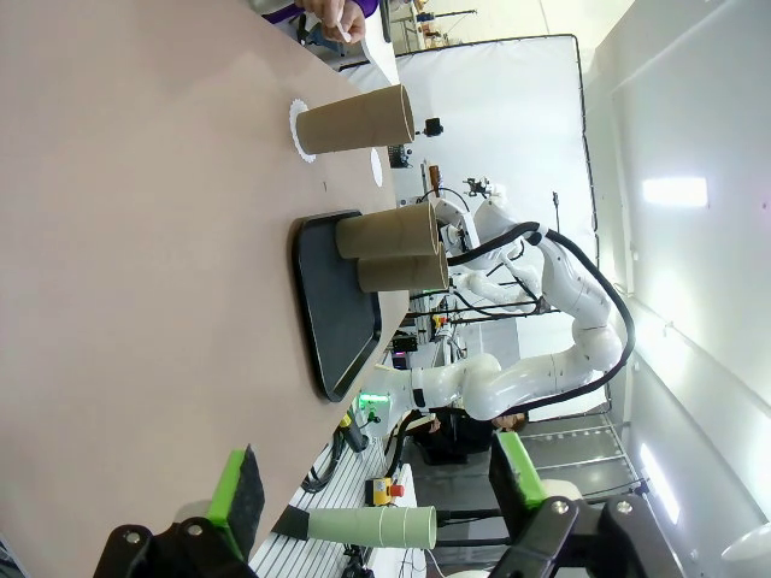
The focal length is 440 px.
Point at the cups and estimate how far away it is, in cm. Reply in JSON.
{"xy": [390, 229], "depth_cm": 66.6}
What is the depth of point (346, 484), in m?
1.02
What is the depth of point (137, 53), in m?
0.28
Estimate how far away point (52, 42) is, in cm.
19.0
